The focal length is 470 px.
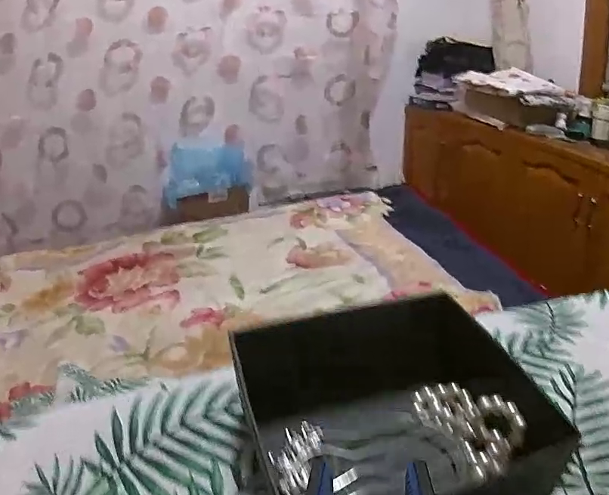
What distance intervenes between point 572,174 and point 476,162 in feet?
1.631

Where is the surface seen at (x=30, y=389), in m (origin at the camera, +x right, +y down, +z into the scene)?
(-0.501, 0.217, 0.704)

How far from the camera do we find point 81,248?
50.15 inches

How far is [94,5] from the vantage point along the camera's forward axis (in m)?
1.605

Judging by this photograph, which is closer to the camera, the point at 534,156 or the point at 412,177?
the point at 534,156

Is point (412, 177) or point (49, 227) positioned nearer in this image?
point (49, 227)

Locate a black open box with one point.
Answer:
[537,450]

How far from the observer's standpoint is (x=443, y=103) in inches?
80.43

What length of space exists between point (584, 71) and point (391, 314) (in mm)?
1957

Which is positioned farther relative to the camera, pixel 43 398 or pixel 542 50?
pixel 542 50

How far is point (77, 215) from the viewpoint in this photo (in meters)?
1.884

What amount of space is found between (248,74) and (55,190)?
95.5 centimetres

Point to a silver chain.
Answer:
(295, 454)

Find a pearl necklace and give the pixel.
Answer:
(465,413)

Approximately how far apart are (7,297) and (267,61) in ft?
4.713

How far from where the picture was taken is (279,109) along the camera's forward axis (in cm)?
204.9

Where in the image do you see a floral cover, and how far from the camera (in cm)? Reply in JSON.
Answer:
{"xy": [159, 292], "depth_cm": 101.5}

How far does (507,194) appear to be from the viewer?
1659 mm

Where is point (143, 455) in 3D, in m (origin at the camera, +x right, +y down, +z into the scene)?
(-0.094, 0.110, 0.231)

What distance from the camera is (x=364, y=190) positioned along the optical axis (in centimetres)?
225.5

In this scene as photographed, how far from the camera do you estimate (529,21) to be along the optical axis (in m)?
1.860
